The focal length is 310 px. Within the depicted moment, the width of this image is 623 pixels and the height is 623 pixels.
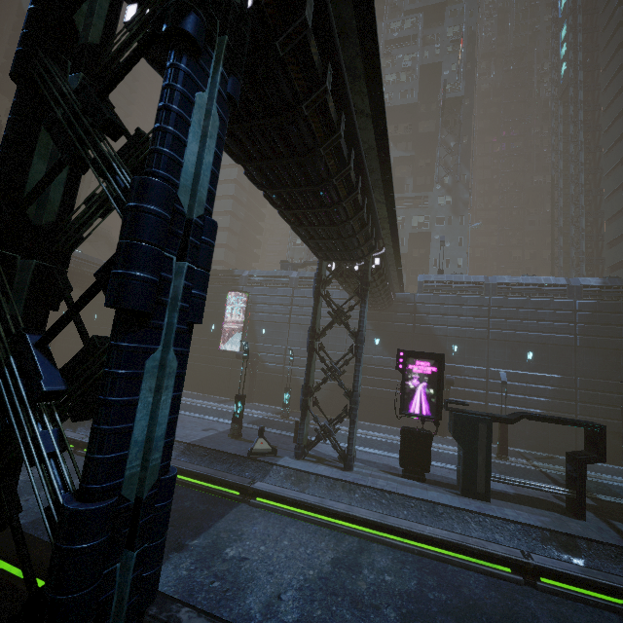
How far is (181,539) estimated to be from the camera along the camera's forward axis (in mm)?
10039

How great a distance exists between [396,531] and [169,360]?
1173 cm

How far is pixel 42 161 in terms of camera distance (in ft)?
14.3

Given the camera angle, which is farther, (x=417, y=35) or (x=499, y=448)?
(x=417, y=35)

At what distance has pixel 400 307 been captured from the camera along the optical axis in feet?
93.8

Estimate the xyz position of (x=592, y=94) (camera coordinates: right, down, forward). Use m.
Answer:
(38.85, -29.96, 43.09)

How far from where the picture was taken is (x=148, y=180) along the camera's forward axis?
3.02 meters

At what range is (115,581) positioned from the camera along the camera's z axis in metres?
2.90

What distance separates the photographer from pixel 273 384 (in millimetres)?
31266

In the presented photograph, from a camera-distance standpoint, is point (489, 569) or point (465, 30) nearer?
point (489, 569)

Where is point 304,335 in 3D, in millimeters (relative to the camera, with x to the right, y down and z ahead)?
(-731, 2387, 31172)

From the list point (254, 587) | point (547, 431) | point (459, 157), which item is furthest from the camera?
point (459, 157)

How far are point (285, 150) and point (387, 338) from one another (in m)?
23.2

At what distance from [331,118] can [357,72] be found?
146 cm

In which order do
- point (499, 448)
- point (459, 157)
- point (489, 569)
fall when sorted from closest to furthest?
point (489, 569) < point (499, 448) < point (459, 157)

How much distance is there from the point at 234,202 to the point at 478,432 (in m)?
52.1

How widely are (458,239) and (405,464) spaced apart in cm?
3531

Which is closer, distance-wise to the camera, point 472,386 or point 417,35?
point 472,386

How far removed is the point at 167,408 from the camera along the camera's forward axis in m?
3.39

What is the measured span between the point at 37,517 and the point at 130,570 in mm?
11189

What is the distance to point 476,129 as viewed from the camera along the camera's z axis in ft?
225

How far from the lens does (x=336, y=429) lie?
16297 millimetres

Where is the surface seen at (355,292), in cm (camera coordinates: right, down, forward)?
(232, -99, 1633)
